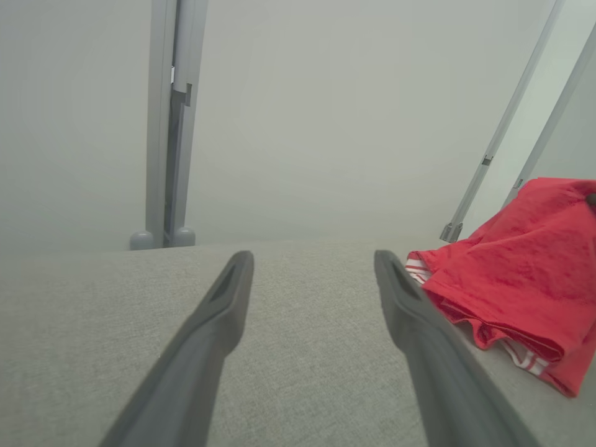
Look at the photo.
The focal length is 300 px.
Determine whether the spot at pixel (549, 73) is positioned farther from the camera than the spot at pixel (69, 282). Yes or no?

Yes.

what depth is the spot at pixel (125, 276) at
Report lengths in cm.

25.9 centimeters.

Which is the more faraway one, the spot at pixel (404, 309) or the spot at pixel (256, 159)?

The spot at pixel (256, 159).

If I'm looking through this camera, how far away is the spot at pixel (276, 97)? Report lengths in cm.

58.3 centimeters.

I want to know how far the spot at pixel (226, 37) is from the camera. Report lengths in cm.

49.9 centimeters.

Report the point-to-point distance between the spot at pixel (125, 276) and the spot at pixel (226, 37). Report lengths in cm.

41.5 centimeters.

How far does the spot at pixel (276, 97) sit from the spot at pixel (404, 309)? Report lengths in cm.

57.2 centimeters.

